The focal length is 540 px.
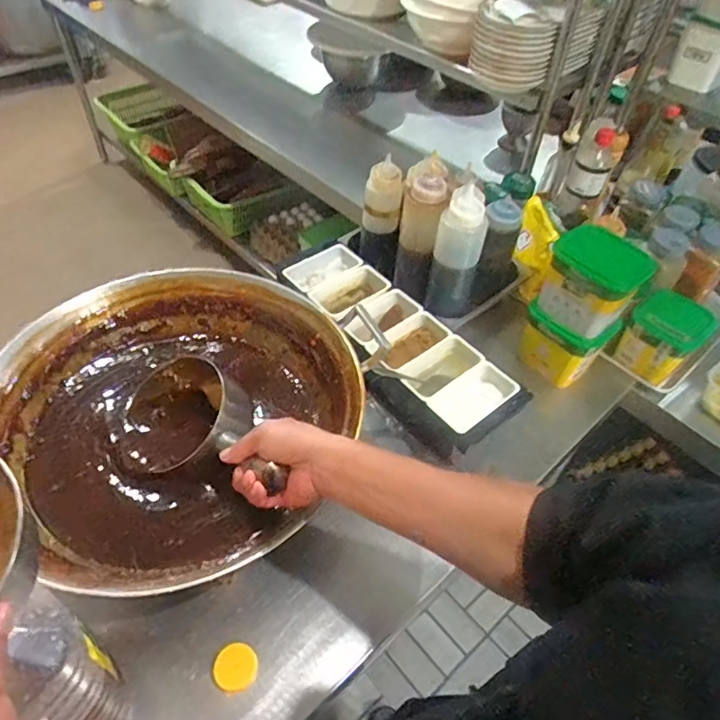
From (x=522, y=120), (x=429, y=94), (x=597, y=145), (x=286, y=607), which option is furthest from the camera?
(x=429, y=94)

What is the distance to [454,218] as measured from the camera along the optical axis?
0.863 meters

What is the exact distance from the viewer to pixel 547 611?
0.434 m

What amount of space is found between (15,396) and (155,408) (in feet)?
0.577

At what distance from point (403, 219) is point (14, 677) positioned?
2.657 ft

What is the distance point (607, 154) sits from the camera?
1.068m

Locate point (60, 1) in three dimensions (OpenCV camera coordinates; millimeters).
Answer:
(-1216, -1457, 2186)

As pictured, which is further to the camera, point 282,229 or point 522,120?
point 282,229

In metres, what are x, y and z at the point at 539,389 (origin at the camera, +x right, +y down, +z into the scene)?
(0.358, 0.059, 1.075)

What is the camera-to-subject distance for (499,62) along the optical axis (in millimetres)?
1056

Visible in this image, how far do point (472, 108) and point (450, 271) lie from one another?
49.48 inches

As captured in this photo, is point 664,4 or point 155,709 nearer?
point 155,709

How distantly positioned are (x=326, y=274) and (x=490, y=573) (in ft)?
2.331

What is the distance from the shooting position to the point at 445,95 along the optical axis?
198.9 centimetres

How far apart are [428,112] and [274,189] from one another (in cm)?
64.3

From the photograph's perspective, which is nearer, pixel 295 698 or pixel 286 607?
pixel 295 698

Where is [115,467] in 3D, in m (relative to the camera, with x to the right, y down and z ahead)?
(-0.307, 0.134, 0.674)

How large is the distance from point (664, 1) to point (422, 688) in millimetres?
1678

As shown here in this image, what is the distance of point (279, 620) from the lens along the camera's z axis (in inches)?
26.76

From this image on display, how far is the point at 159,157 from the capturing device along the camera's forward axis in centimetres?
229.4

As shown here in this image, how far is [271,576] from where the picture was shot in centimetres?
71.2

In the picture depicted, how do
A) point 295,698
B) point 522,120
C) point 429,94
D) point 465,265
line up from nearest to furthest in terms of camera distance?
point 295,698 → point 465,265 → point 522,120 → point 429,94

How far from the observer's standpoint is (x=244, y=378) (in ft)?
2.822
